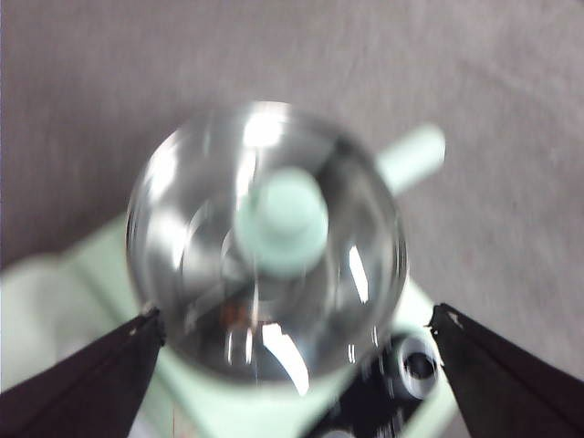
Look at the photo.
**Is the knob located at (282, 219) within a radius of 4 cm around the gripper fingertips?**
no

**Robot, is the lid located at (267, 239) under 20 cm from your finger tips?**
yes

